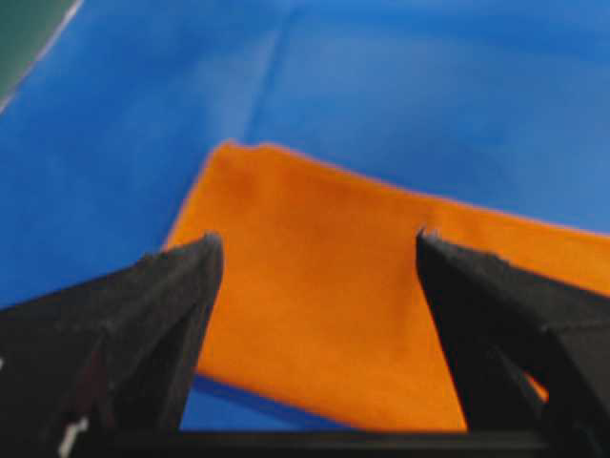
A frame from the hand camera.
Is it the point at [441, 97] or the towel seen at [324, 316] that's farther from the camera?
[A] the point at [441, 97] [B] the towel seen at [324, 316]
[A] the point at [441, 97]
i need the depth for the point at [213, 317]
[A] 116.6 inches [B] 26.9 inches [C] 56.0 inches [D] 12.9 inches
[D] 12.9 inches
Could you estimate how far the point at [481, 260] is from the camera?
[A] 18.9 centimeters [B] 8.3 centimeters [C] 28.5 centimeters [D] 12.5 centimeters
[D] 12.5 centimeters
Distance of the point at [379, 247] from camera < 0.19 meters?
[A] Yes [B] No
[B] No
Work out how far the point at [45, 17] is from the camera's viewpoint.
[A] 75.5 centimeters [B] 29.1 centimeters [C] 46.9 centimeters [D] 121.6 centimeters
[C] 46.9 centimeters
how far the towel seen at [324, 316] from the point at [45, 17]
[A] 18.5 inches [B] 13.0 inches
[B] 13.0 inches
